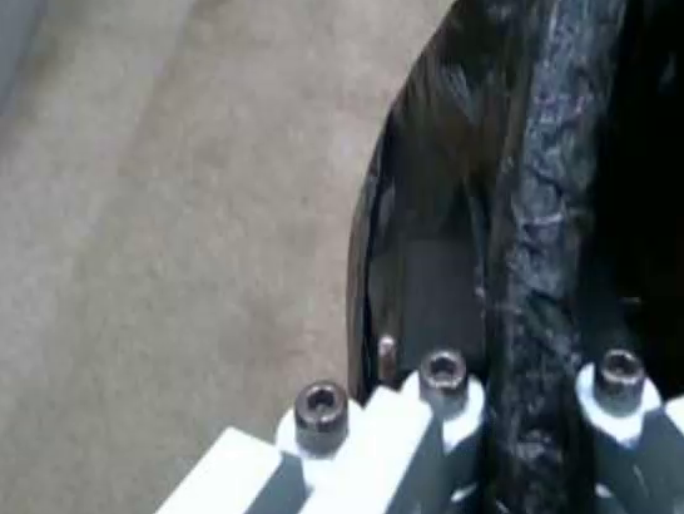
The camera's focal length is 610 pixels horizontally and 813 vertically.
Prompt: Compute the depth of the spot at pixel (x=123, y=379) in camera coordinates. Use meters.
Response: The spot at pixel (x=123, y=379) sits about 0.522m away.

Prompt: Which of these two is further from the camera: the spot at pixel (x=480, y=428), the spot at pixel (x=133, y=273)?
Response: The spot at pixel (x=133, y=273) is deeper.

Prompt: Does the spot at pixel (x=269, y=143) lie farther from the camera than the spot at pixel (x=484, y=153)? Write 1 for yes and 0 for no.
Response: 1

Prompt: Tell me how far it is between the spot at pixel (x=514, y=228) and the spot at pixel (x=484, y=153). Use meters.
Response: 0.027m or so.

Prompt: If you stretched a string from the spot at pixel (x=480, y=428) straight to the spot at pixel (x=494, y=260), how long would it be in meters?
Response: The distance is about 0.020m.

